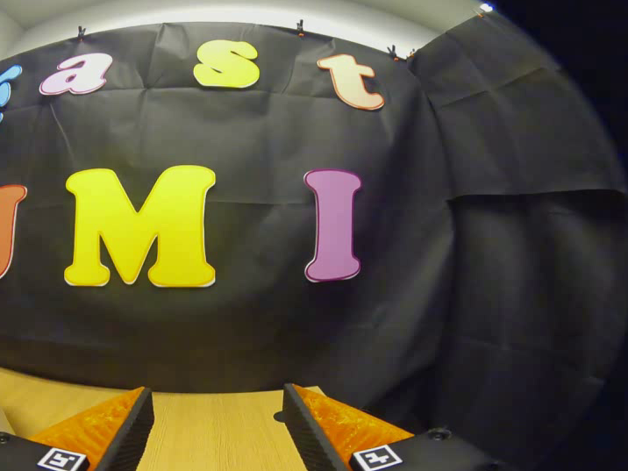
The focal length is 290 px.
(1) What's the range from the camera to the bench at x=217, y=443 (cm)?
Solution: 40.6 cm
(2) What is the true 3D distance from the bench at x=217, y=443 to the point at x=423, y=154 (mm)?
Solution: 1075 mm
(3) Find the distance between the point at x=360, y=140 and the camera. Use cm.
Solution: 78.9 cm
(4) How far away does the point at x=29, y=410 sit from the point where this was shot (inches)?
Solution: 10.0 in
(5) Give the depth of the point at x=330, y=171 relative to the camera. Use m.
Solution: 0.714 m
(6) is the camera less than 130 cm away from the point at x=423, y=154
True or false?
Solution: true
